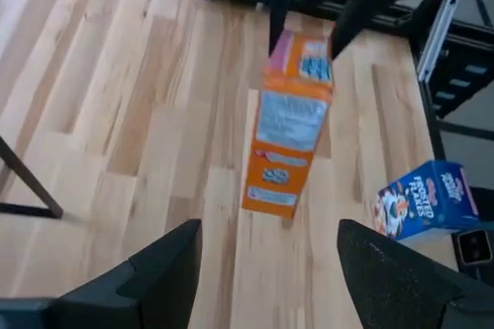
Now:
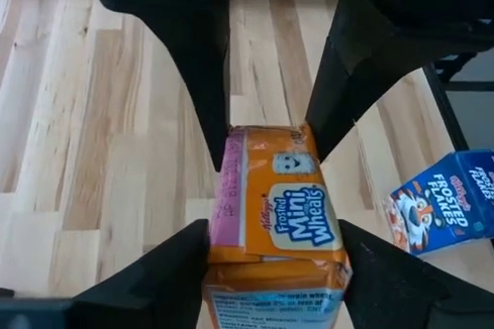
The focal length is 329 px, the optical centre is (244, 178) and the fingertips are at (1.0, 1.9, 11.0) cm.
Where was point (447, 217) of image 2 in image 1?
[419, 210]
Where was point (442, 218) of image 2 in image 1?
[415, 211]
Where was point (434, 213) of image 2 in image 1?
[410, 207]
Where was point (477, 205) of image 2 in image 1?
[442, 201]
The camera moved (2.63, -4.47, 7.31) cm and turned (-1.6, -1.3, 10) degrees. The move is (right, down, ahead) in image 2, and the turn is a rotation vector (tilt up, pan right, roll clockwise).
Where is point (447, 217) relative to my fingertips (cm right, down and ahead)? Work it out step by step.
Match in image 1: (419, 210)
Lens distortion: small
Corrected for the turn = (419, 210) rotated by (1.6, 1.3, -10) degrees = (431, 169)
Parallax in y = 169 - 217 = -48 px
Pixels from centre = 169 - 178 = -9 px
Depth = (focal length * move down - pixels from centre * move ahead) / parallax = (329 * (-4.47) - (-9) * 7.31) / (-48) = (-1470.63 - (-65.79)) / (-48) = -1404.84 / (-48) = 29.3 cm
Right of the camera: about 18.3 cm
Down from the camera: about 3.5 cm
From the fingertips = (right, down, depth) - fingertips = (18.3, 3.5, 29.3) - (1.0, 1.9, 11.0) = (17.3, 1.6, 18.3) cm
Is that point where the fingertips would close? no
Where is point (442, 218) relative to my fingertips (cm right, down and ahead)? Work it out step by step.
Match in image 1: (415, 211)
Lens distortion: small
Corrected for the turn = (415, 211) rotated by (1.6, 1.3, -10) degrees = (427, 171)
Parallax in y = 171 - 218 = -47 px
Pixels from centre = 171 - 178 = -7 px
Depth = (focal length * move down - pixels from centre * move ahead) / parallax = (329 * (-4.47) - (-7) * 7.31) / (-47) = (-1470.63 - (-51.17)) / (-47) = -1419.46 / (-47) = 30.2 cm
Right of the camera: about 18.5 cm
Down from the camera: about 3.7 cm
From the fingertips = (right, down, depth) - fingertips = (18.5, 3.7, 30.2) - (1.0, 1.9, 11.0) = (17.5, 1.8, 19.2) cm
Is that point where the fingertips would close? no
